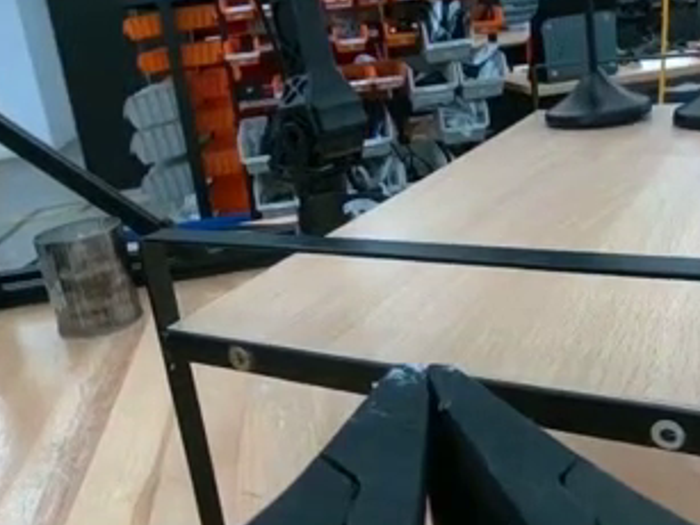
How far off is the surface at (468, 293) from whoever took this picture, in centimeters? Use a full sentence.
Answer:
Measured from the camera, the surface at (468, 293) is 27.1 centimeters away.
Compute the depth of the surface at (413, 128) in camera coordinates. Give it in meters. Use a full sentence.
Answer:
The surface at (413, 128) appears at a camera distance of 2.325 meters.
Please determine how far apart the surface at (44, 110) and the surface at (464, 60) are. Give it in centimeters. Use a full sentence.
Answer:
The surface at (44, 110) and the surface at (464, 60) sit about 339.5 centimeters from each other.
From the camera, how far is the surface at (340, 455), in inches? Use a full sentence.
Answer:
Relative to the camera, the surface at (340, 455) sits at a depth of 2.9 inches.
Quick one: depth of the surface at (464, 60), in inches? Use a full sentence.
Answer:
The surface at (464, 60) sits 88.4 inches from the camera.
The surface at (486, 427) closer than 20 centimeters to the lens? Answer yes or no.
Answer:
Yes.
